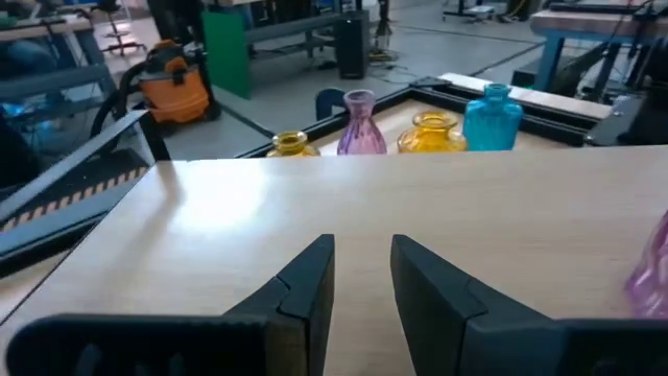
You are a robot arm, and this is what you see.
If the yellow vase at (432, 137) were nudged slightly to the left from the camera's view, would the yellow vase at (432, 137) and the black frame rail at (38, 239) end up closer together or further apart?
closer together

To approach the black frame rail at (38, 239) from its side facing toward the gripper, should you come in from the left or right, in the camera's view?
right

Is 'go left' good advice for getting the gripper to the yellow vase at (432, 137), judging by the camera view?
no

